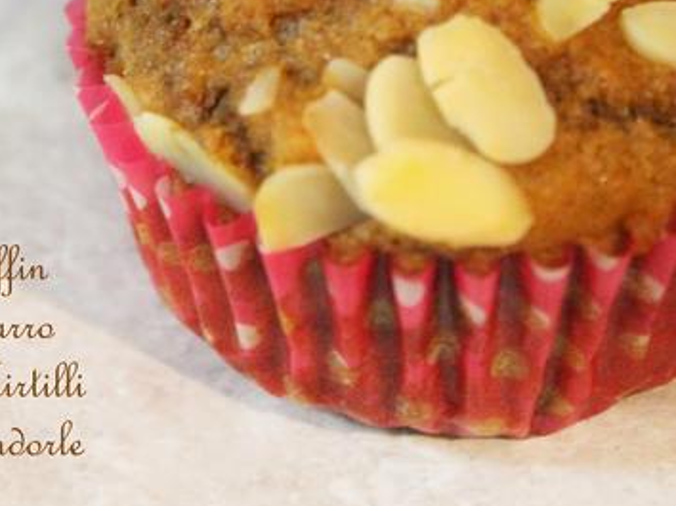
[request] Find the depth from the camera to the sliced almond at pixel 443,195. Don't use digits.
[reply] ten inches
